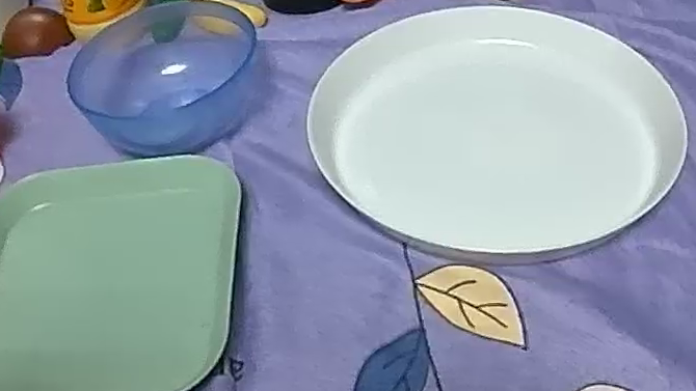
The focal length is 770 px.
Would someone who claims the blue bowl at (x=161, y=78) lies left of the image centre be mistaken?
No.
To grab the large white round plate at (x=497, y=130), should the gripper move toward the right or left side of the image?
Right.
